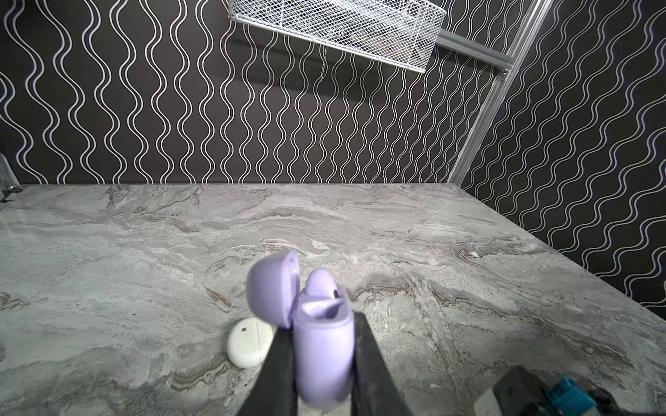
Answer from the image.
Tell me the distance from the camera to the point at (171, 300). Measure in centimeters. Leave out the unit. Answer: 29
How much distance separates the camera from the point at (590, 249), in centimeters? Leave out the unit. Answer: 60
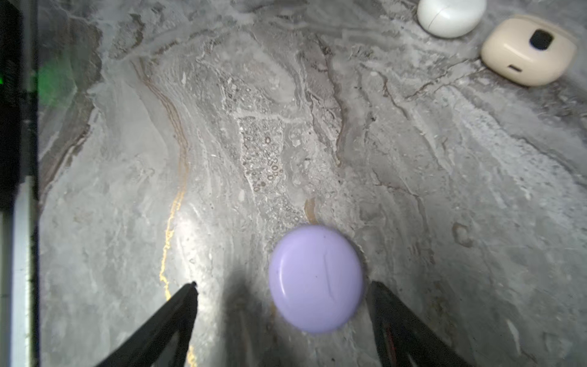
Tell me the distance from the camera to the point at (363, 323). Measure in centimeters. Leave out the unit. Answer: 11
How much distance separates the camera from the point at (478, 279), in centimeters? Leave out the unit. Answer: 12
